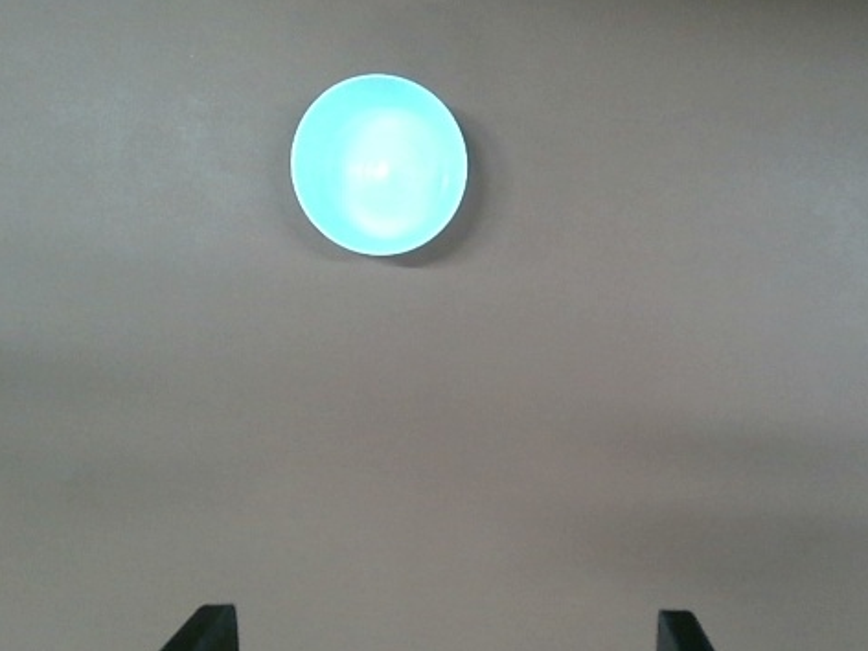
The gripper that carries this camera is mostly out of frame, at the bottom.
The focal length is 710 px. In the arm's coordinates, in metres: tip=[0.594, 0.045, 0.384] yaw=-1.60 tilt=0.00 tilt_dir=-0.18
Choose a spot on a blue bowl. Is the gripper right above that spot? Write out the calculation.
Blue bowl: pixel (379, 157)
Spot straight below the gripper: (482, 388)
Error right in the picture: about -0.071 m
Error up in the picture: about 0.172 m
Picture right, in the arm's axes = (cos(yaw), sin(yaw)) = (cos(-1.60), sin(-1.60)) = (-0.029, -1.000)
Picture up, in the arm's axes = (-sin(yaw), cos(yaw)) = (1.000, -0.029)
Move = error right * picture right + error up * picture up = -0.071 * (-0.029, -1.000) + 0.172 * (1.000, -0.029) = (0.174, 0.066) m
Target = tip + move = (0.594, 0.045) + (0.174, 0.066) = (0.768, 0.111) m
Length of the move = sqrt(0.174^2 + 0.066^2) = 0.186 m
Lined up (within 0.02 m)? 0.186 >= 0.02, so no
